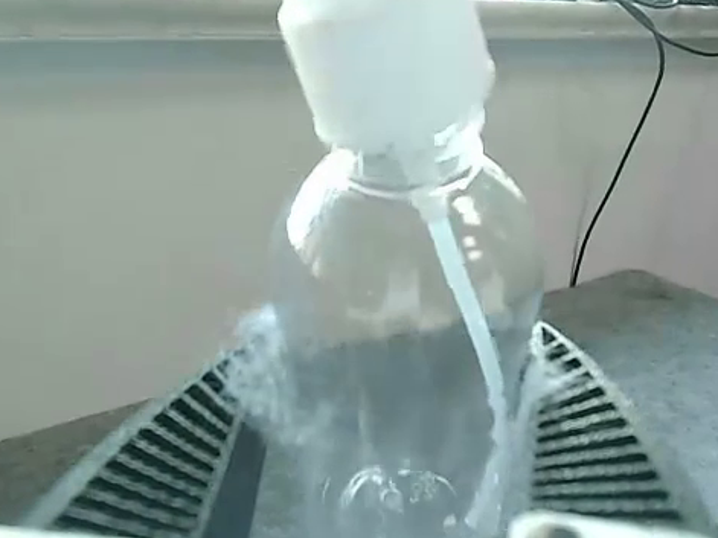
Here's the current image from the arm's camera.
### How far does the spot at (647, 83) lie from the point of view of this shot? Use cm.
It's roughly 73.9 cm from the lens.

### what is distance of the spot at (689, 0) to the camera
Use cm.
Close to 72.2 cm.

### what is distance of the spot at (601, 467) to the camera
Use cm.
Close to 9.1 cm.

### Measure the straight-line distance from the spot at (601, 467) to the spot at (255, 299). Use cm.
Estimated: 43.9 cm.

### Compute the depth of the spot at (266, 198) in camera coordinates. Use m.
0.499 m from the camera.

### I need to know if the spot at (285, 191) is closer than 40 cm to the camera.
no

